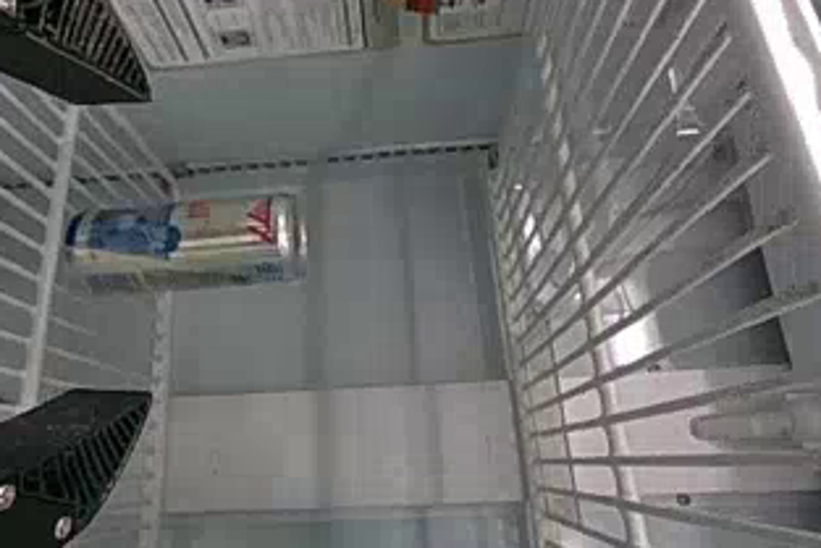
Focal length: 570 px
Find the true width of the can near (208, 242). Approximately 4.8 cm
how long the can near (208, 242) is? Approximately 13.3 cm
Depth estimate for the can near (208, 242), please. Approximately 31.6 cm
